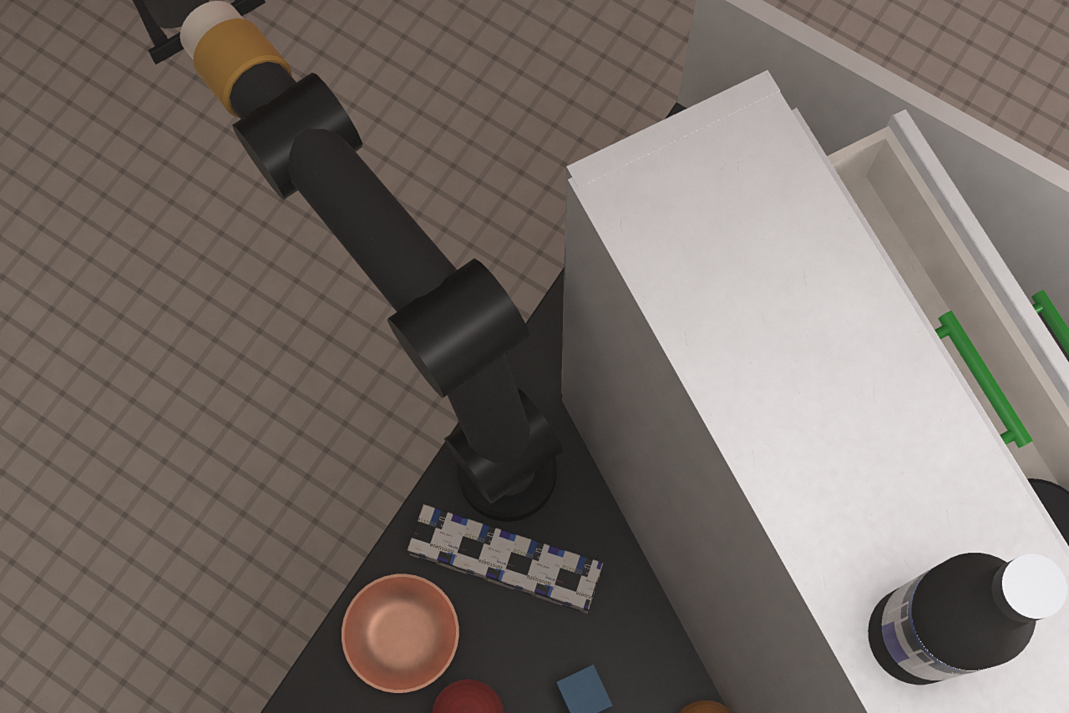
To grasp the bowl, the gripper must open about 0.12 m.
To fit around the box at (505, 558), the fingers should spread 0.05 m.
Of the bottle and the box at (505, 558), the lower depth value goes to the bottle.
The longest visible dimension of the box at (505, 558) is 0.19 m.
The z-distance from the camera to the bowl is 1.50 m.
